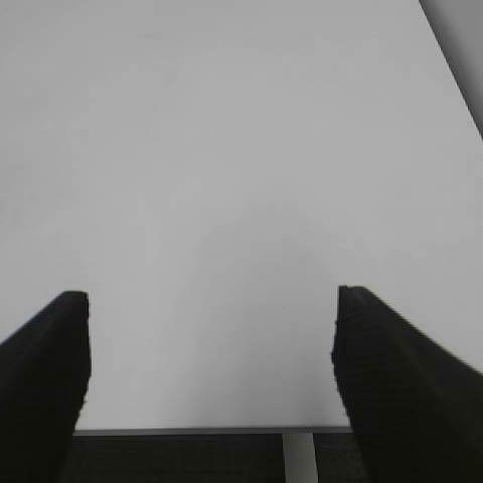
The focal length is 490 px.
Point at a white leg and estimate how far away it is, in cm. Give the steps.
Pixel: (298, 458)
Endpoints: (284, 459), (315, 456)
Size in pixels = sqrt((315 - 284)^2 + (459 - 456)^2) = 31 px
Real size: about 7.5 cm
Distance = focal length * real size / size in pixels = 490 * 7.5 / 31 = 118.5 cm
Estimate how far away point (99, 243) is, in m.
0.414
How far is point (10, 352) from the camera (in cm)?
8.8
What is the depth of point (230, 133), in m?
0.492
